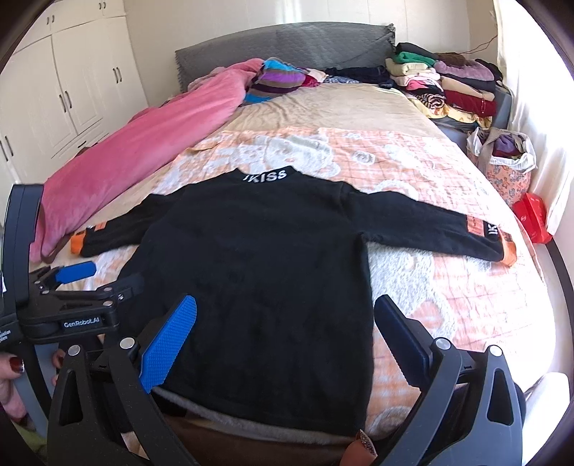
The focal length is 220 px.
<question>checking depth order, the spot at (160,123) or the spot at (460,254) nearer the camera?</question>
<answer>The spot at (460,254).</answer>
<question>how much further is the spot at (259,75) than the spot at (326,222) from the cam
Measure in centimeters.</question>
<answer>60.6cm.</answer>
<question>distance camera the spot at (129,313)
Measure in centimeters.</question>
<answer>27.5cm.</answer>
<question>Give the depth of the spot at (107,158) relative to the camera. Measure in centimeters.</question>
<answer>52.5cm.</answer>
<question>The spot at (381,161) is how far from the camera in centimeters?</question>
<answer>50.0cm.</answer>
